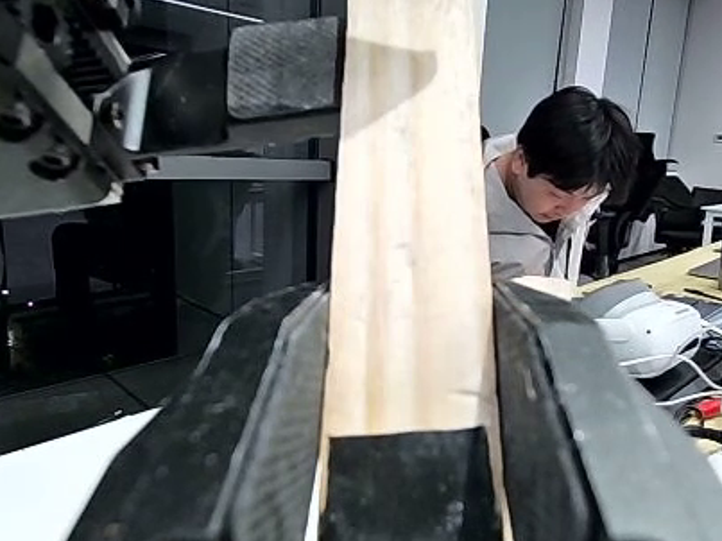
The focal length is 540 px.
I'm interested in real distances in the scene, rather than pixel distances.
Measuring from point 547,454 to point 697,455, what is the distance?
15 millimetres

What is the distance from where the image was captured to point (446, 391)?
8.6cm

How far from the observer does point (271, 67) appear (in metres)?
0.117

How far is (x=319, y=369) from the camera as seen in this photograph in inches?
3.38

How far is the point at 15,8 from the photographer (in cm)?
9.5

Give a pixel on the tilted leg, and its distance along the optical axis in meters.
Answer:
(409, 208), 0.098 meters

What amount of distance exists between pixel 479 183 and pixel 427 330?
0.104ft

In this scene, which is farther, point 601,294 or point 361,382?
point 601,294

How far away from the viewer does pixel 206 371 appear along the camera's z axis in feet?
0.229

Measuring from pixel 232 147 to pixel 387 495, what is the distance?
7.7 centimetres

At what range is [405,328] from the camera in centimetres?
9.0

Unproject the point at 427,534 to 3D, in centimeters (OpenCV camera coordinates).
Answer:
(1.0, 3.8, 7.8)

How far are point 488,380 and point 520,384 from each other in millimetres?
13

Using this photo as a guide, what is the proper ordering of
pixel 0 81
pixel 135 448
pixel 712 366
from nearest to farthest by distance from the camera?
pixel 135 448 → pixel 0 81 → pixel 712 366

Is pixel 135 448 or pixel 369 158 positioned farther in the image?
pixel 369 158

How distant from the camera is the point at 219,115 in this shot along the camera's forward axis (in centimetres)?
11.7

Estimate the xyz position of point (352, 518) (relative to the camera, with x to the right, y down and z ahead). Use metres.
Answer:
(-0.001, 0.036, 0.080)

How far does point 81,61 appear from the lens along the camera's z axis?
0.119 metres
